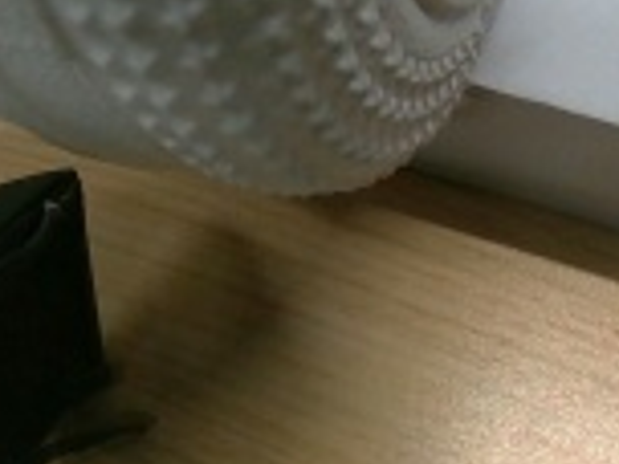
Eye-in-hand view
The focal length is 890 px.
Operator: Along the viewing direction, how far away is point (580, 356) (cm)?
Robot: 9.9 centimetres
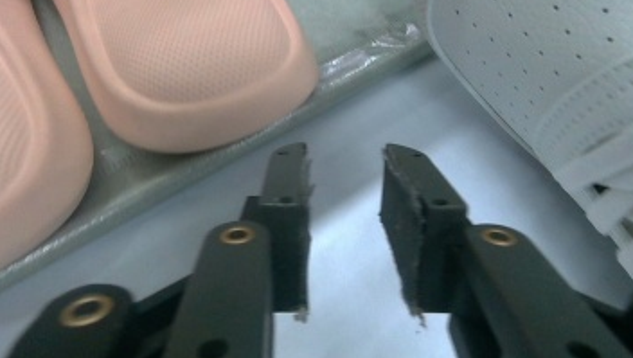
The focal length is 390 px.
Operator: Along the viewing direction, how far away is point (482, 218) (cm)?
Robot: 15.2 centimetres
